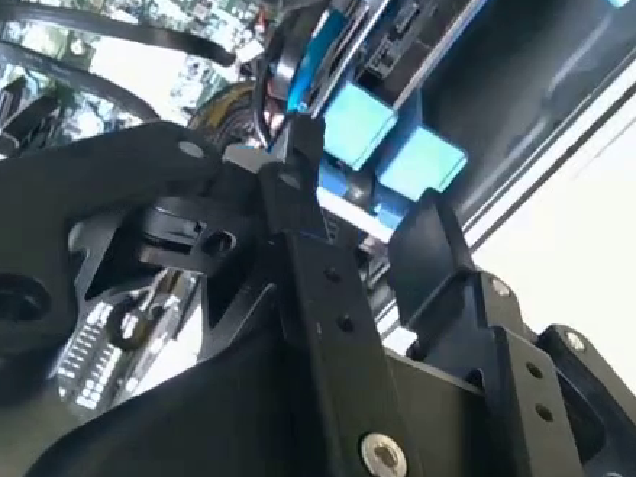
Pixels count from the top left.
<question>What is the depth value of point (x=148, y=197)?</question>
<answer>0.091 metres.</answer>
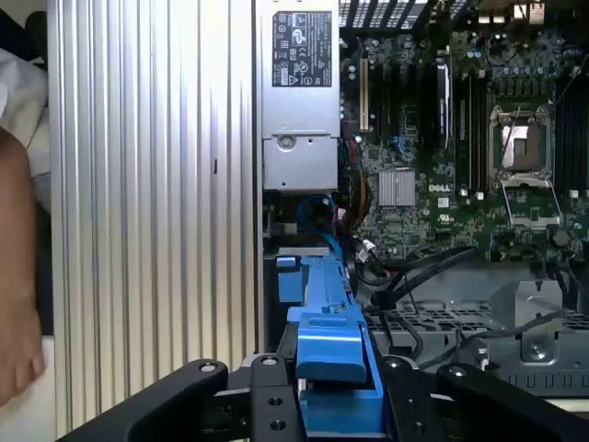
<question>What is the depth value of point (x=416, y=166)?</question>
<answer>0.446 metres.</answer>
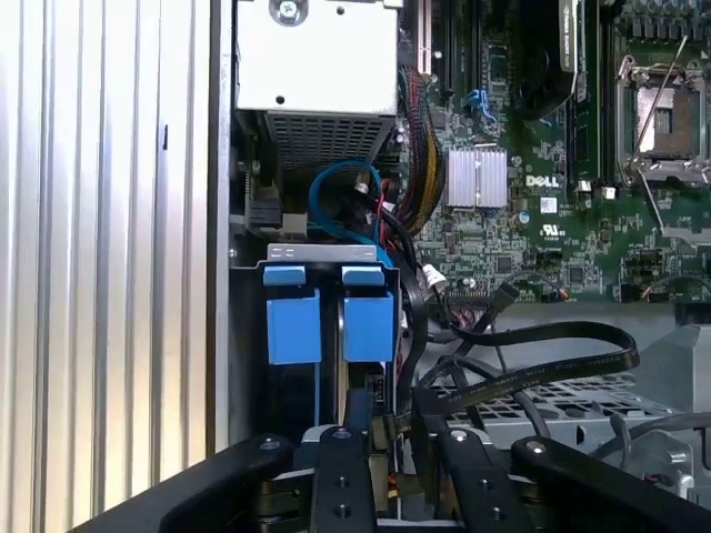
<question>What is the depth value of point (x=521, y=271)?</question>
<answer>0.327 metres.</answer>
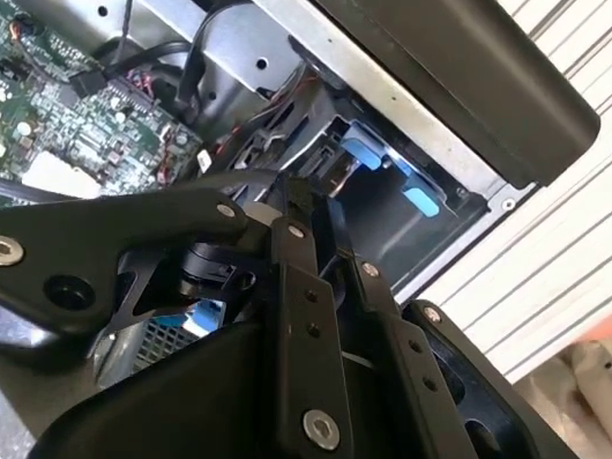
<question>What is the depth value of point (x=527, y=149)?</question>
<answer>0.162 metres.</answer>
